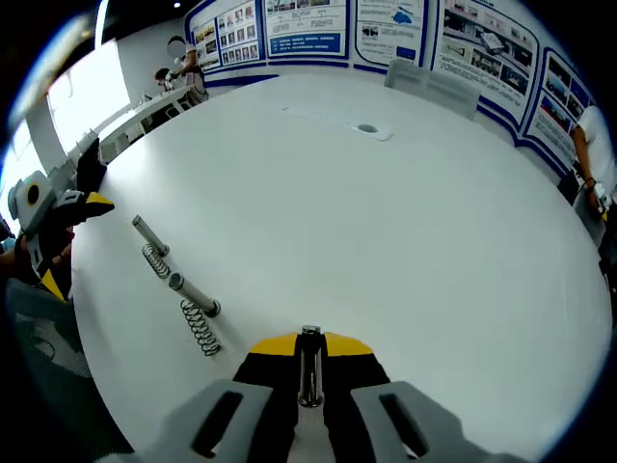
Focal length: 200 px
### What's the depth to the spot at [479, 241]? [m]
The camera sees the spot at [479, 241] at a depth of 0.189 metres.

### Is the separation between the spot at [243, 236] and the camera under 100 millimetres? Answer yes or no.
No.

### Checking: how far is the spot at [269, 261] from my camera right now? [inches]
From the lens, the spot at [269, 261] is about 7.1 inches away.

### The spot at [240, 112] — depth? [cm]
The spot at [240, 112] has a depth from the camera of 43.8 centimetres.

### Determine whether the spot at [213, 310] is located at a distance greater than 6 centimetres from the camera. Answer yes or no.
Yes.

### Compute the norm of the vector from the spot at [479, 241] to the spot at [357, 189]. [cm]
Going straight from the spot at [479, 241] to the spot at [357, 189] covers 17.2 centimetres.

